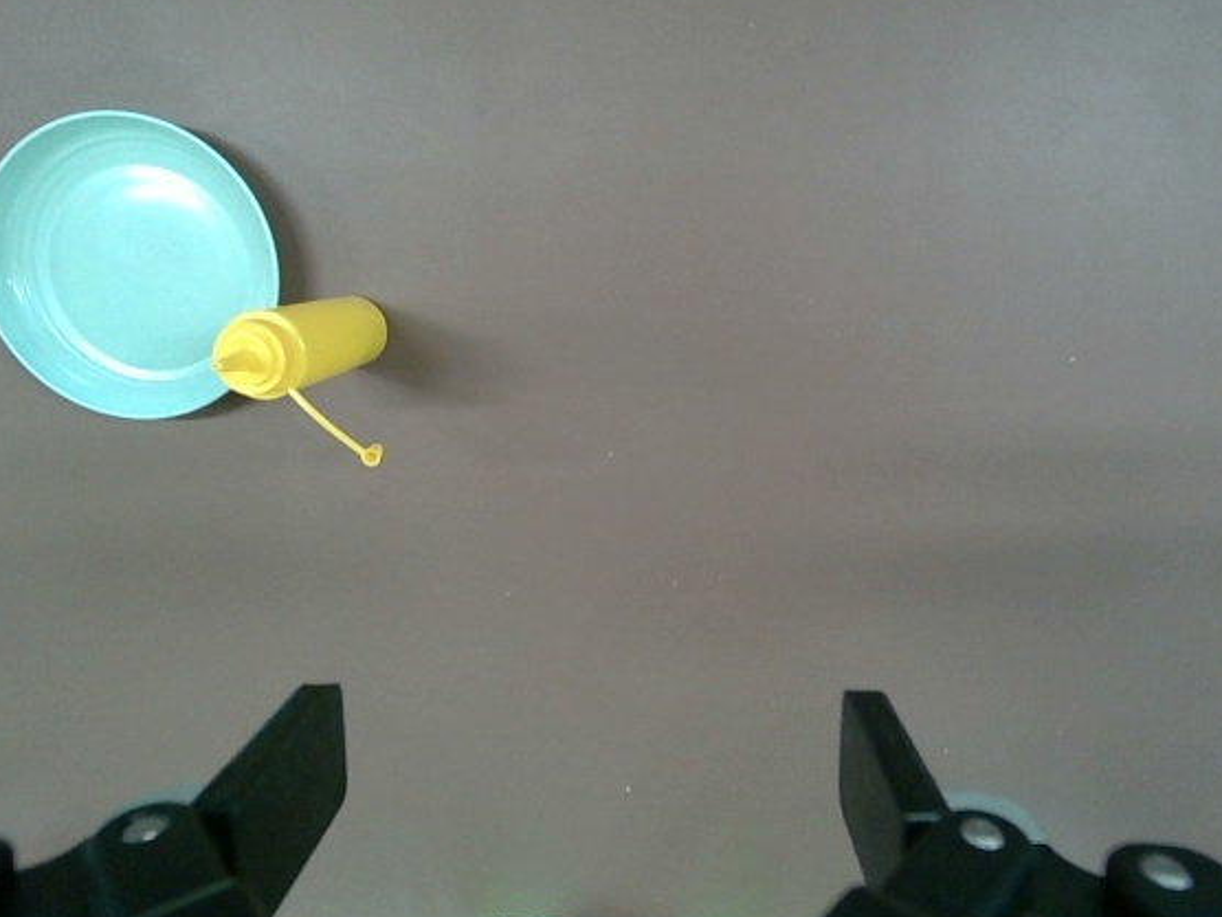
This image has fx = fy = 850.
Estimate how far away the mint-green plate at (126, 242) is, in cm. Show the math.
Actual span: about 19.8 cm
Edges: (49, 386), (193, 136)
Apparent span = sqrt((193 - 49)^2 + (386 - 136)^2) = 289 px
Depth = focal length * actual span / apparent span = 850 * 19.8 / 289 = 58.2 cm
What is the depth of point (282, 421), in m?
0.59
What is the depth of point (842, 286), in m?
0.57
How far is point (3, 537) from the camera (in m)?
0.61
